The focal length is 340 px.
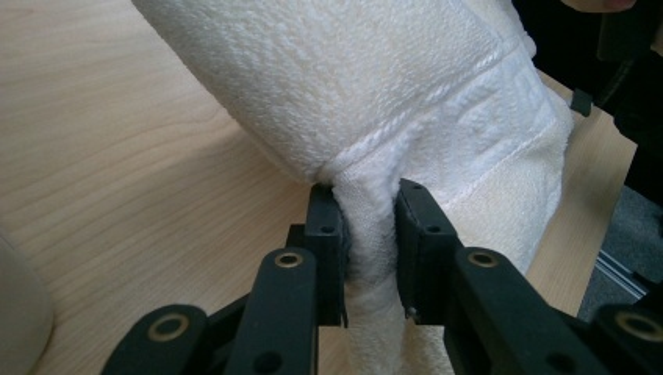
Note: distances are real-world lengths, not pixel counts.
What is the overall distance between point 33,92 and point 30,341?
15.4 centimetres

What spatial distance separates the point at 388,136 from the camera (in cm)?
9.6

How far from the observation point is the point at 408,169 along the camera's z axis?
105 mm

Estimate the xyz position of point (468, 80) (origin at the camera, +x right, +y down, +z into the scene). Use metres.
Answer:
(0.048, -0.038, 0.119)

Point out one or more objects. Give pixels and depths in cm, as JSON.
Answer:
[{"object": "towel", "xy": [368, 227], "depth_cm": 9.1}]

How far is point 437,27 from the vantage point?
108 mm

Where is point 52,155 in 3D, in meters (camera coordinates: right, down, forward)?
(-0.155, -0.018, 0.187)

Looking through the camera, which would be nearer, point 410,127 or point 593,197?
point 410,127

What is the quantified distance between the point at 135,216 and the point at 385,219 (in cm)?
14.6

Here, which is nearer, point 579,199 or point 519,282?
point 519,282

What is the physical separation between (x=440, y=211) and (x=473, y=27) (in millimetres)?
77

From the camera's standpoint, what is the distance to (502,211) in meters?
0.124

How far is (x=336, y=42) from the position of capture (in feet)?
0.296

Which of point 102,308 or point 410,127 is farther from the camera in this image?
point 102,308

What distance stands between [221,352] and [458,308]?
48 millimetres

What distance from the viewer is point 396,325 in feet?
0.308

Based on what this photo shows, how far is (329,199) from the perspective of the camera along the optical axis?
0.093 metres

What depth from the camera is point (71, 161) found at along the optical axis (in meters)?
0.187
